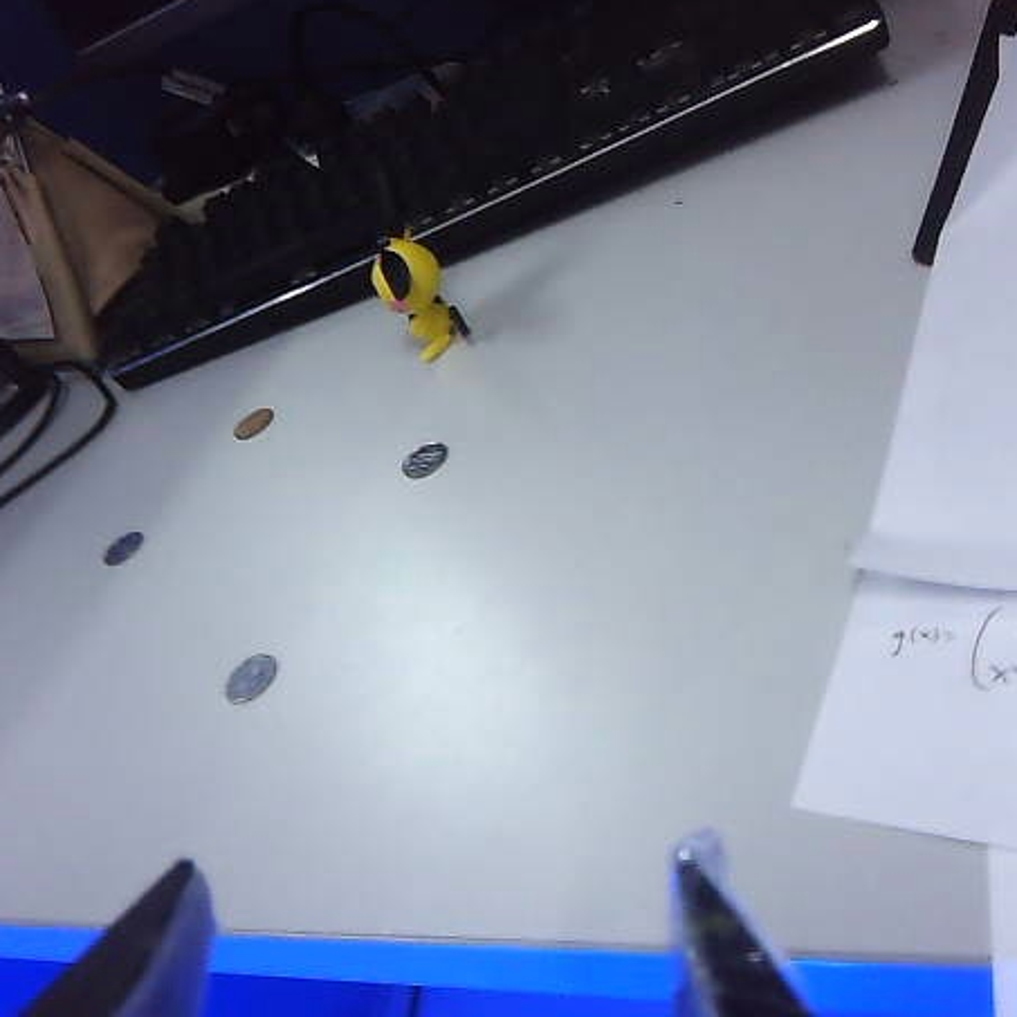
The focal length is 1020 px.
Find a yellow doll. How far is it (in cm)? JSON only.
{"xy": [402, 270], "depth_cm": 42.2}
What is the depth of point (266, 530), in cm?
40.4
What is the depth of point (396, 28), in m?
0.653
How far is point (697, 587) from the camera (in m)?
0.282
